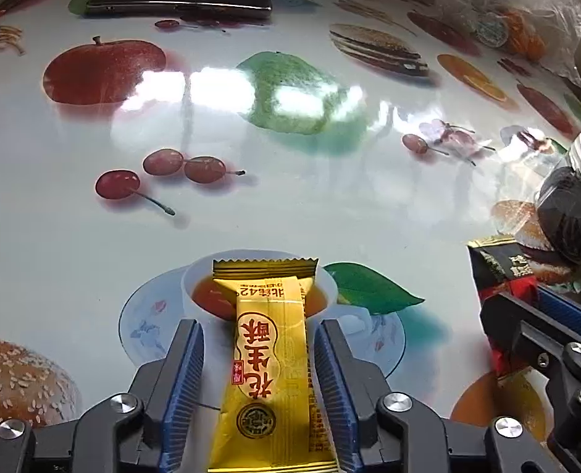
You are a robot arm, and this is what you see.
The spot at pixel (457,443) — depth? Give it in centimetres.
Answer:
7.0 centimetres
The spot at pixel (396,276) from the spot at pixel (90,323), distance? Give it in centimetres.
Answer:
12.8 centimetres
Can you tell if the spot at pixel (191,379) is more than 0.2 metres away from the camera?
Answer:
No
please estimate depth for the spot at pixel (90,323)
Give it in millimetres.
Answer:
122 millimetres
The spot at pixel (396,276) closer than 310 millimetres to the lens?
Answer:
Yes
